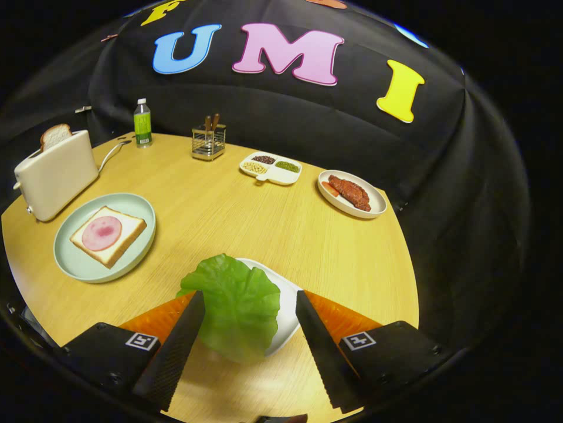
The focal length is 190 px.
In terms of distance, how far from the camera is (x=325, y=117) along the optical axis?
0.574 meters

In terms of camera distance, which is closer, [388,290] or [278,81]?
[388,290]

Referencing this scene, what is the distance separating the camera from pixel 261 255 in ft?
0.961

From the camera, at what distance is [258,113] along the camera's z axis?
0.594m

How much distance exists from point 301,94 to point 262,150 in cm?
28.6

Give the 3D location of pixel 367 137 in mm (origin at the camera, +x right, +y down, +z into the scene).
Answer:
(317, -302, 598)

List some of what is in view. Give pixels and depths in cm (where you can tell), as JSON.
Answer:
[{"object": "pale green plate", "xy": [76, 267]}, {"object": "white tray", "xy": [288, 308], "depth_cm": 23.0}, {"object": "round wooden table", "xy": [227, 211], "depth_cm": 35.8}, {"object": "green-labelled bottle", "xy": [142, 122], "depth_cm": 45.8}, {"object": "cream toaster", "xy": [56, 176]}, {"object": "bread slice", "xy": [54, 136]}]

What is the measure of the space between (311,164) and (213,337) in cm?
68.6

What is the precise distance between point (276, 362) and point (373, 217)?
0.400 metres

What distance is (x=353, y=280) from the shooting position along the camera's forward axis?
0.289m

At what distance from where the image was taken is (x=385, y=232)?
0.419m

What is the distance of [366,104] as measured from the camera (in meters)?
0.512

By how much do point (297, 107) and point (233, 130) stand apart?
254 millimetres

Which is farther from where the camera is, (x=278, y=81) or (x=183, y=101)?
(x=183, y=101)

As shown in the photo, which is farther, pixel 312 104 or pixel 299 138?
pixel 299 138

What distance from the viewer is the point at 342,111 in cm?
55.1

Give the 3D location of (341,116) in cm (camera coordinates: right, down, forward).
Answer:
(21.7, -37.0, 56.3)

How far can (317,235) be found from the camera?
0.359 metres
